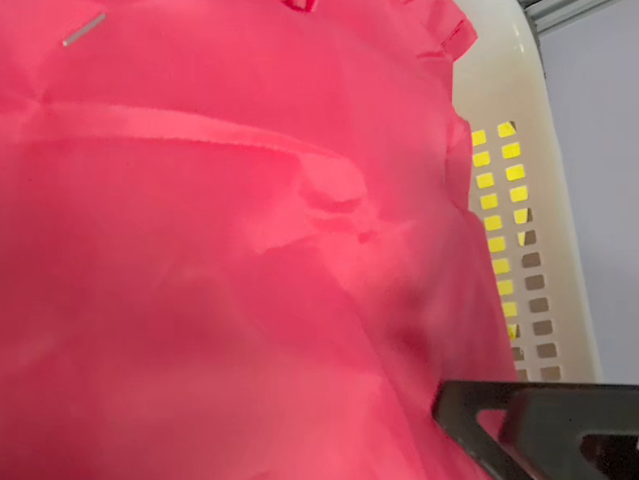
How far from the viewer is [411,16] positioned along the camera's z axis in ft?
0.735

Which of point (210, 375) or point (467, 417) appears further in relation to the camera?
point (467, 417)

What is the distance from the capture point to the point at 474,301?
0.231m

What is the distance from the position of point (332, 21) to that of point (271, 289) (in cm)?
7.9

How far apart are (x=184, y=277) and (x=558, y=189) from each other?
218mm

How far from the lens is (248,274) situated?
0.127 meters

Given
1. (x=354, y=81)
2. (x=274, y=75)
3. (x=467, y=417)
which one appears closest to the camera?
(x=274, y=75)

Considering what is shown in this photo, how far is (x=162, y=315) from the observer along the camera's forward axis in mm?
110

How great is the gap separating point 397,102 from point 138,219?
4.16 inches

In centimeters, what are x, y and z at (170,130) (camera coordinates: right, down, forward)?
(-3.3, -2.2, 11.5)

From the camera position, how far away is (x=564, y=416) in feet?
0.488

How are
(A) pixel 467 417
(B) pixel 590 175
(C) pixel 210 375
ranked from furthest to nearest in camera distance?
(B) pixel 590 175, (A) pixel 467 417, (C) pixel 210 375

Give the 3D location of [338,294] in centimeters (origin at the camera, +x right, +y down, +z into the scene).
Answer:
(0.4, 1.5, 15.5)

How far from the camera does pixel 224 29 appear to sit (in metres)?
0.125

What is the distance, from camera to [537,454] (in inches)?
5.77

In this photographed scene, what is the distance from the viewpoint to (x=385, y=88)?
7.04 inches

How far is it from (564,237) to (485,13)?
0.342 ft

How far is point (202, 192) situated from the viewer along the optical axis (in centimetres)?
12.0

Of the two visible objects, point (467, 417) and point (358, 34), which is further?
point (467, 417)

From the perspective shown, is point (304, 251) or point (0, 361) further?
point (304, 251)

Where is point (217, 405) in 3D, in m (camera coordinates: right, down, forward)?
(-0.022, 0.034, 0.114)

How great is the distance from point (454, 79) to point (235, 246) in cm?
19.7

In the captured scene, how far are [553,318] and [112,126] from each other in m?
0.234
